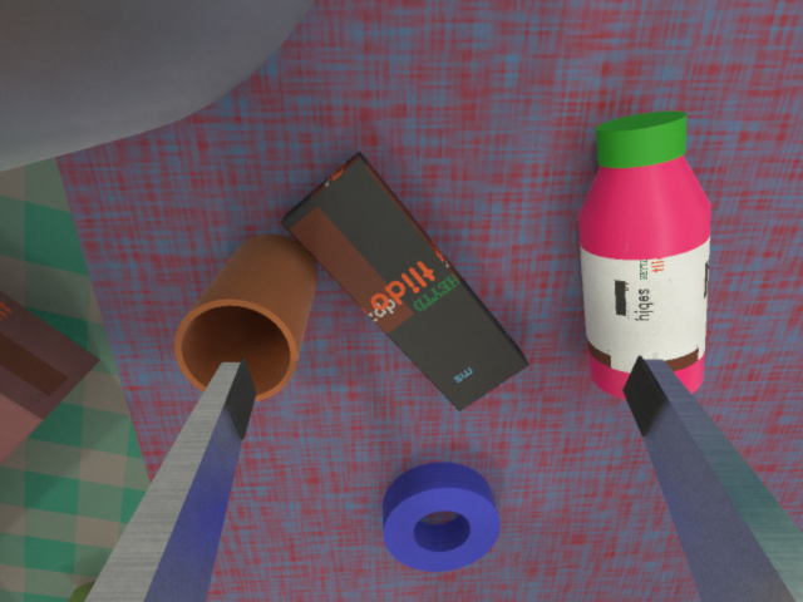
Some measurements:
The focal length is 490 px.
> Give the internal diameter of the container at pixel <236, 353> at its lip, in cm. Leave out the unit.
3.5
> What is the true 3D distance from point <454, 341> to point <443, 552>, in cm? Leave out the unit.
13.5
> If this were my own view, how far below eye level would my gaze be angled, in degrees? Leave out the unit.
65
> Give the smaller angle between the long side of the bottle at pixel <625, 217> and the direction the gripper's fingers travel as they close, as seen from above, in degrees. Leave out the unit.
78
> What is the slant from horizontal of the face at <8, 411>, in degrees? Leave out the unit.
0
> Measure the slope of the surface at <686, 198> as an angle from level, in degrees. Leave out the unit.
33
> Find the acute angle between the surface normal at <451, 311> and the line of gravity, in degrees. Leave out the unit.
0
